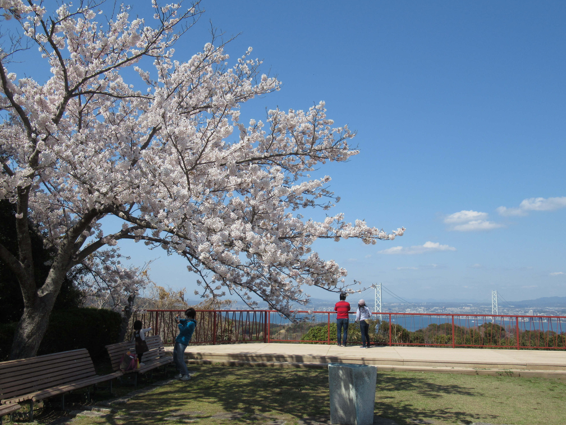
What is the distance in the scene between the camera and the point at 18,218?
21.5ft

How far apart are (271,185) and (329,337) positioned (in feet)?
25.7

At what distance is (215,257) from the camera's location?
5477 millimetres

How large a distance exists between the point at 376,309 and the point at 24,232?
38.4 m

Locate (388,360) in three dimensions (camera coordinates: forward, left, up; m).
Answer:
(9.67, -2.55, -3.58)

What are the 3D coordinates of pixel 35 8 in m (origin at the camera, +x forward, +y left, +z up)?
(6.29, 3.90, 3.22)

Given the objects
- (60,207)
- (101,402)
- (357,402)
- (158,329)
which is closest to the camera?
(357,402)

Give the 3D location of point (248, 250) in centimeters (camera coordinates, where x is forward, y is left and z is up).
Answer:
(578, 50, -55)

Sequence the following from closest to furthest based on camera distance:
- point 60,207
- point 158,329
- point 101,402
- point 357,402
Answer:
point 357,402
point 101,402
point 60,207
point 158,329

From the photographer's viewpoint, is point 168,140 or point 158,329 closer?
point 168,140

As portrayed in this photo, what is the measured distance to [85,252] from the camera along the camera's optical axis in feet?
24.3

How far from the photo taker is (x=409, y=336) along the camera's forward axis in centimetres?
1301

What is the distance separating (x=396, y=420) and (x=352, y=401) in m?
0.88

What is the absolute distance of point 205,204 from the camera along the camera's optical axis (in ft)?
19.0

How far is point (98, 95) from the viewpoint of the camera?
833cm

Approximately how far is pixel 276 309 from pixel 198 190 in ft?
7.58

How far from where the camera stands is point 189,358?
10109mm

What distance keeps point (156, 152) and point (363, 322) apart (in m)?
7.68

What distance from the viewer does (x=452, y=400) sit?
675cm

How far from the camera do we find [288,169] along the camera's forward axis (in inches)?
357

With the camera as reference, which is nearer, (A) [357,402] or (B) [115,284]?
(A) [357,402]

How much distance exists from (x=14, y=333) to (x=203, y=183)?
4.12 metres

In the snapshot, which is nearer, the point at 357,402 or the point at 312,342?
the point at 357,402
